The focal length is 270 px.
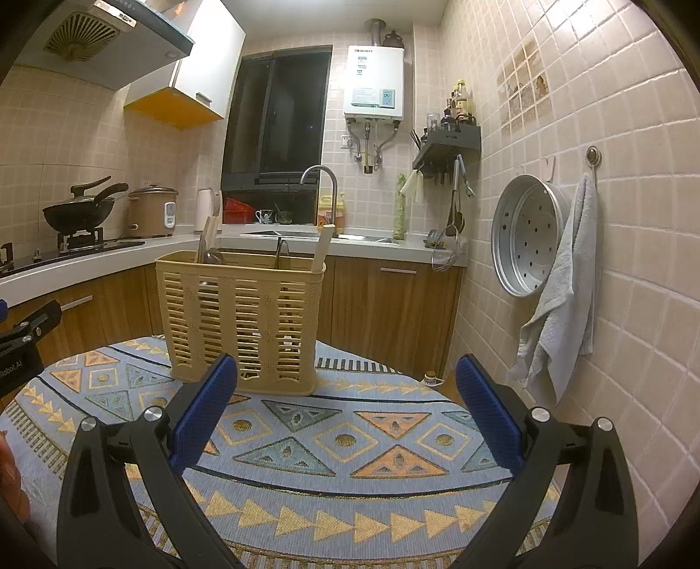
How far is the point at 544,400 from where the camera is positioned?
37.3 cm

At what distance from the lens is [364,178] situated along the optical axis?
152.8 cm

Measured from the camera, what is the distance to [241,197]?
1665 millimetres

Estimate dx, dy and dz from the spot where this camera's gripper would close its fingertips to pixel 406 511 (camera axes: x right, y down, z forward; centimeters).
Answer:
(4.3, 13.8, 2.1)

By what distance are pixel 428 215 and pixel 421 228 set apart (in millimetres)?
82

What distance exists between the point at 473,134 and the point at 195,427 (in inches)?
42.88

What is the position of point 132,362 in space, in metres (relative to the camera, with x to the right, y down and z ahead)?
(-0.298, 0.106, 0.272)

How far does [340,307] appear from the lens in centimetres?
111.2

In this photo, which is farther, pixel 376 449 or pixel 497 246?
pixel 497 246

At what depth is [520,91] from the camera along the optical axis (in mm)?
478

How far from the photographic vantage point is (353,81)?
4.171ft

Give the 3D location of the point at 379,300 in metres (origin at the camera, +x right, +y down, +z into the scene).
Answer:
(0.123, 0.062, 1.092)

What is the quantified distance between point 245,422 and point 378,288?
2.898 ft

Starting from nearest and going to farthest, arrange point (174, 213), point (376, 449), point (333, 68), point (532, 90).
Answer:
point (376, 449) < point (532, 90) < point (174, 213) < point (333, 68)

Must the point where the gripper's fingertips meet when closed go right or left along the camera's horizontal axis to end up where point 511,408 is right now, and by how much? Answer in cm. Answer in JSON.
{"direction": "right", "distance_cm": 5.2}

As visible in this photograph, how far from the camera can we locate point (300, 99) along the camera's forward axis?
149.2 centimetres

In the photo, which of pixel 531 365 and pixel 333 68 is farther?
pixel 333 68

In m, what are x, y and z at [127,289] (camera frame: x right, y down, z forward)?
(-0.637, 0.012, 0.584)

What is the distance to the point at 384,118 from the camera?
134.4 cm

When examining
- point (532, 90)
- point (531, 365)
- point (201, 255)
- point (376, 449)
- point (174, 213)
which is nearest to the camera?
point (376, 449)

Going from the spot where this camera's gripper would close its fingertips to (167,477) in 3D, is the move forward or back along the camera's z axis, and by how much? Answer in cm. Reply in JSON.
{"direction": "back", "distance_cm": 8.9}

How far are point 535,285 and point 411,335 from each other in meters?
0.665

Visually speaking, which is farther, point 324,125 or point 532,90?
point 324,125

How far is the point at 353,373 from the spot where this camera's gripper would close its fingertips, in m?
0.237

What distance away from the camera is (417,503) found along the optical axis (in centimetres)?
15.7

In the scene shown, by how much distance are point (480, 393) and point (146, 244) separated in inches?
38.42

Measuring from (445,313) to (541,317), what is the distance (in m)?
0.727
